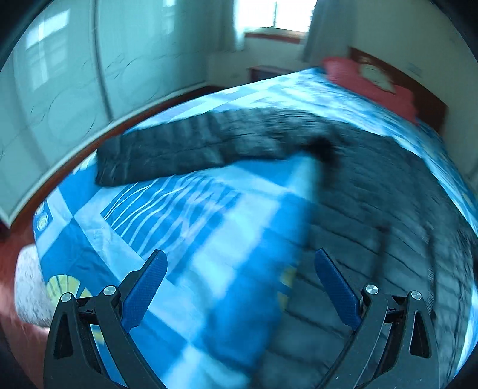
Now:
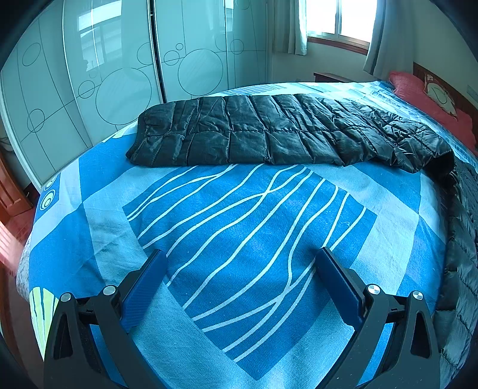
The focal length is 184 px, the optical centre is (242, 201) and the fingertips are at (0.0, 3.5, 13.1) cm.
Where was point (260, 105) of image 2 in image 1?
[175, 131]
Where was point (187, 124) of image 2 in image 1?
[130, 153]
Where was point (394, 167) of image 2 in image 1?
[271, 158]
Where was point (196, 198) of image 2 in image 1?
[139, 200]
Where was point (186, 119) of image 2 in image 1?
[128, 150]
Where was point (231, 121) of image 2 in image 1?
[156, 147]
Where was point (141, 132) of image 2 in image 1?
[101, 162]
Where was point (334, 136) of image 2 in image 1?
[224, 145]
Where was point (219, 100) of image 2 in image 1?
[149, 131]
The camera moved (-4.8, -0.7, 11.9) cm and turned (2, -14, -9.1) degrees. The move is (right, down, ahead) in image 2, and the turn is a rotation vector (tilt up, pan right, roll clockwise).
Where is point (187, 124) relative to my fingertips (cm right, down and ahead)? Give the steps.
Same point in image 1: (130, 153)
Lens distortion: too large to triangulate
Depth by eye ≈ 20.5 cm
Right of the camera ≈ -6.7 cm
Down from the camera ≈ -9.4 cm
From the fingertips = (right, down, depth) - fingertips = (-6.7, -9.4, 20.5) - (0.0, 3.5, 13.1) = (-6.7, -12.9, 7.4) cm
Between the fingers? no
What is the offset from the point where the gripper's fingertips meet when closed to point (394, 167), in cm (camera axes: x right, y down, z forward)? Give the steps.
Same point in image 1: (271, 158)
Lens distortion: too large to triangulate
Depth by eye ≈ 16.0 cm
Right of the camera ≈ 18.2 cm
Down from the camera ≈ -4.1 cm
From the fingertips = (right, down, depth) - fingertips = (18.2, -4.1, 16.0) - (0.0, 3.5, 13.1) = (18.2, -7.6, 2.9) cm
Between the fingers? no
